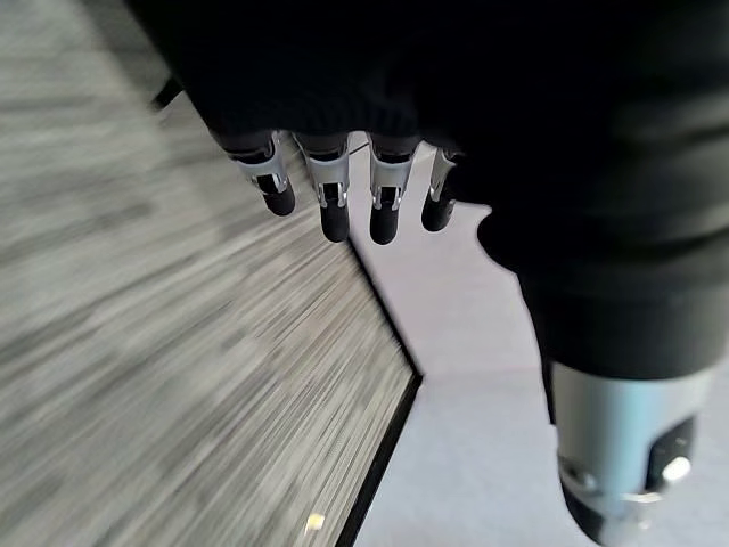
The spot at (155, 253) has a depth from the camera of 62.2 cm.
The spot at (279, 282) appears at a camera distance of 79.5 cm.
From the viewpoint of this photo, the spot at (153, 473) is 54.0 cm away.
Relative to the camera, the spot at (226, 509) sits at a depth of 60.7 cm.
